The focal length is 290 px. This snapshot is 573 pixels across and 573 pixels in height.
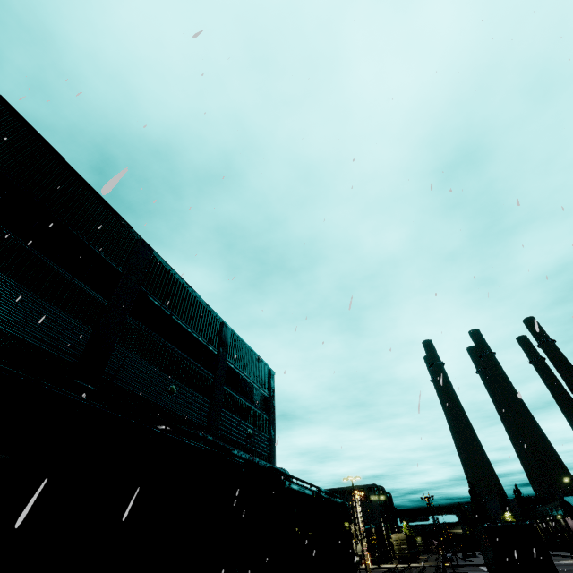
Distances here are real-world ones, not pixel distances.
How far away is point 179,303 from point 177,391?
15.7 ft

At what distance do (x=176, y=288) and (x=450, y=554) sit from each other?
148 ft

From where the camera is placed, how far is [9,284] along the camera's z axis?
8.81m

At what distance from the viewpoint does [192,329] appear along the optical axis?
55.6ft

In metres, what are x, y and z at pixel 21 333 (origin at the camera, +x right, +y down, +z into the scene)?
(-8.09, 1.44, 8.76)

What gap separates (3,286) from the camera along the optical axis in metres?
8.65

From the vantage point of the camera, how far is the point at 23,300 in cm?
905

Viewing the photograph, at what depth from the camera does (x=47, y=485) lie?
21.2 ft

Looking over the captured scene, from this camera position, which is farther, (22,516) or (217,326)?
(217,326)

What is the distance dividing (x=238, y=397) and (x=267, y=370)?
6.08 meters

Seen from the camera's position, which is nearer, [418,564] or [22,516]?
[22,516]

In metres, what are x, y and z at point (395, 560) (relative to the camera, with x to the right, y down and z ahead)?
(24.80, 62.56, 65.31)

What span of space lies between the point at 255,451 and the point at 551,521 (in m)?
84.6

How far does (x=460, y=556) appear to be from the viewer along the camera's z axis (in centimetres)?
6588

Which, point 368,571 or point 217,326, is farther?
point 368,571

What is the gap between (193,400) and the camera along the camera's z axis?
15227 mm

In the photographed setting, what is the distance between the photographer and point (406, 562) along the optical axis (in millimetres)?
54812

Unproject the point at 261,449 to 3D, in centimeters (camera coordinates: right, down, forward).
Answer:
(-177, 1172, 2055)

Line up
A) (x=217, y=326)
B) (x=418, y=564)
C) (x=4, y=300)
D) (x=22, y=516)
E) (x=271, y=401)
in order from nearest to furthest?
(x=22, y=516) < (x=4, y=300) < (x=217, y=326) < (x=271, y=401) < (x=418, y=564)

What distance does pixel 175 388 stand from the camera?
13.8 m

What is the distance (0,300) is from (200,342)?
32.8ft

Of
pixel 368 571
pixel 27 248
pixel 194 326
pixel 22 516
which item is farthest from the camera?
pixel 368 571

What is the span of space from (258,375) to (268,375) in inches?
81.9
